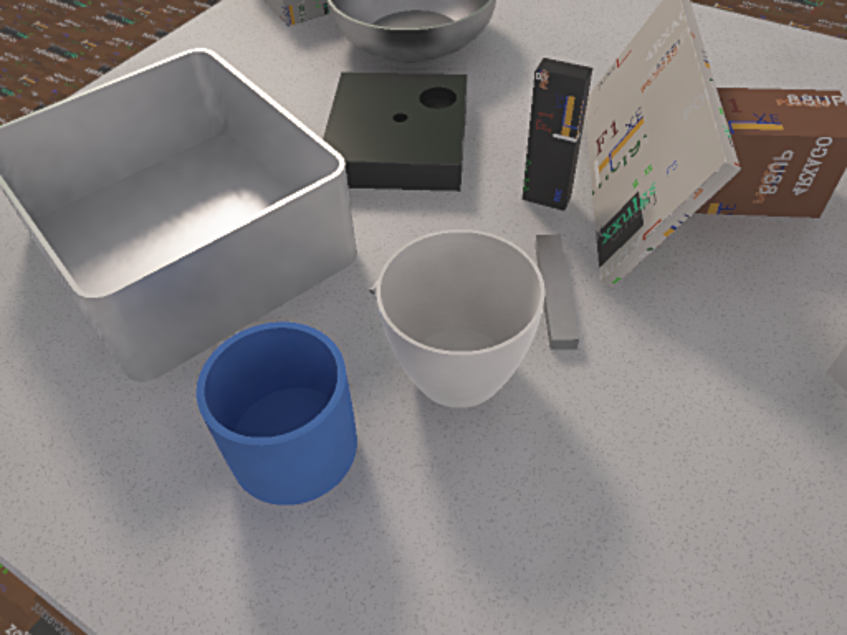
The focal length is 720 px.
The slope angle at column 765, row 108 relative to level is 0 degrees.
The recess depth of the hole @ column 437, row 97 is 0.8 cm.
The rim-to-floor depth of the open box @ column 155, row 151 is 5.7 cm.
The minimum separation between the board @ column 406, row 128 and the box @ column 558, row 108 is 3.5 cm.
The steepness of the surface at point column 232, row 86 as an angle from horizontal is 90 degrees.
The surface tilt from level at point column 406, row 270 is 84 degrees.
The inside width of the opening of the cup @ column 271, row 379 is 5.0 cm.
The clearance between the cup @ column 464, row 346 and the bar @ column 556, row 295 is 2.0 cm.
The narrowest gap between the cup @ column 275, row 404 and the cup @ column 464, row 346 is 2.0 cm.
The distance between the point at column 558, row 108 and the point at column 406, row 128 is 10.2 cm.
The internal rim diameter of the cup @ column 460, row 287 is 6.4 cm.
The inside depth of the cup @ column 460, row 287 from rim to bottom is 5.2 cm.
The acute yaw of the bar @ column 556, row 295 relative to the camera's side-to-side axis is 90 degrees.
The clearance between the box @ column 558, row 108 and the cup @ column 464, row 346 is 8.8 cm.
